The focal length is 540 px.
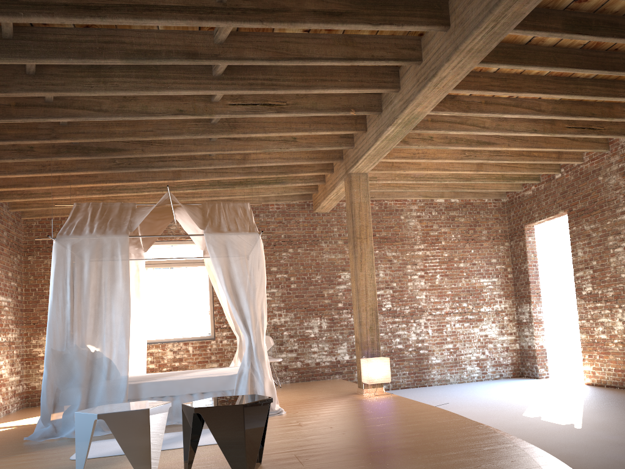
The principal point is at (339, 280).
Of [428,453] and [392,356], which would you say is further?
[392,356]

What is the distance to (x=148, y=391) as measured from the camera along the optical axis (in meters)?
5.90

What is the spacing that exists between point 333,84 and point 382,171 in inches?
130

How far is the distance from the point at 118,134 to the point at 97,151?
2.18 ft

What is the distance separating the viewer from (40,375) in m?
8.78

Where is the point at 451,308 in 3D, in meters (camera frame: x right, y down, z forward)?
(2.24, 0.55, 10.71)

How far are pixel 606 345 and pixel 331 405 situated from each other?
4845mm

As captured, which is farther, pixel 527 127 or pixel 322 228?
pixel 322 228

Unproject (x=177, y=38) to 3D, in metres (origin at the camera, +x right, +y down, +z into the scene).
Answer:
(-1.37, -2.04, 4.52)

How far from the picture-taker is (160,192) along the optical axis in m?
8.38

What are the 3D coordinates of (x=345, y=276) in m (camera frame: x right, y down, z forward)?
(0.11, -0.08, 10.23)

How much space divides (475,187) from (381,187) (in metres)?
1.91

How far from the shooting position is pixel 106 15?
383cm

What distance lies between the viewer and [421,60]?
5.08 meters

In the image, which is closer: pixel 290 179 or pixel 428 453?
pixel 428 453

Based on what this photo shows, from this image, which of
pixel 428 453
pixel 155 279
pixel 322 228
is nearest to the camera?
pixel 428 453

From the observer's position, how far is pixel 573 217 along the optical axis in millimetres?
9254

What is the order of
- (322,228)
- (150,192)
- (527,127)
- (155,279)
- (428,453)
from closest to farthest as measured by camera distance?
(428,453) → (527,127) → (150,192) → (155,279) → (322,228)

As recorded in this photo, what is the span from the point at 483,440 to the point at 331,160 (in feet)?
16.3

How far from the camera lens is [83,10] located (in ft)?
12.4

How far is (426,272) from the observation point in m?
10.7

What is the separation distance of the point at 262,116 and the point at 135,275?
3.19m

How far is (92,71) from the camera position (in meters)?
4.89
